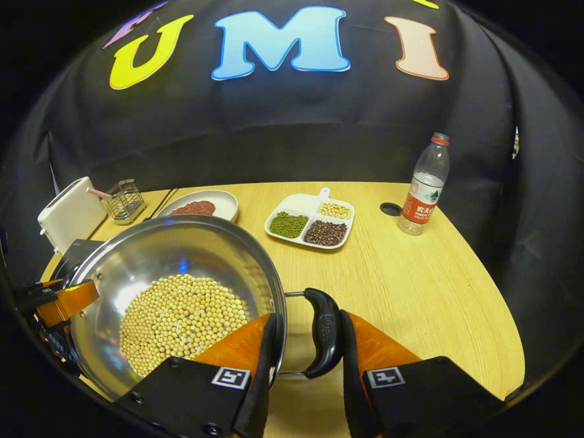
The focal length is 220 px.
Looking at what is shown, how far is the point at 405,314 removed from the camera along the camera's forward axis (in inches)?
9.32

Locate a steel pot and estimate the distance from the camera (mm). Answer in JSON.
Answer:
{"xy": [168, 249], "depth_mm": 237}

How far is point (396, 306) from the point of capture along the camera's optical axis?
0.821 ft

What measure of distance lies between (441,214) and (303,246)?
0.369m

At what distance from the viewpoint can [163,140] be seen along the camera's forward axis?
0.516 m

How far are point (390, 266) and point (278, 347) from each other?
275mm

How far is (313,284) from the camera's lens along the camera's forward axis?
0.300 meters

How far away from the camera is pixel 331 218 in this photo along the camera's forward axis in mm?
414

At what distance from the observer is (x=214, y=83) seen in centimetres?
41.9

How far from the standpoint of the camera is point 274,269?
16.0cm

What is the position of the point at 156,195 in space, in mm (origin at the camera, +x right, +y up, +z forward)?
(-432, 88, 566)

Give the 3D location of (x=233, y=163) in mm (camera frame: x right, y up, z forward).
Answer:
(-171, 181, 572)

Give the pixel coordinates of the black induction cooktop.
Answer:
(66, 255)

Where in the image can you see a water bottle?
(424, 184)

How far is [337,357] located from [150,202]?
2.143ft

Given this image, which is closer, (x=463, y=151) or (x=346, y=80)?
(x=346, y=80)

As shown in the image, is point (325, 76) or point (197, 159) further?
point (197, 159)

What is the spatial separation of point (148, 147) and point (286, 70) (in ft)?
1.592

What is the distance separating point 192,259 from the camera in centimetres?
23.8

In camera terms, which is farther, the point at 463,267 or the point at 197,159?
the point at 197,159
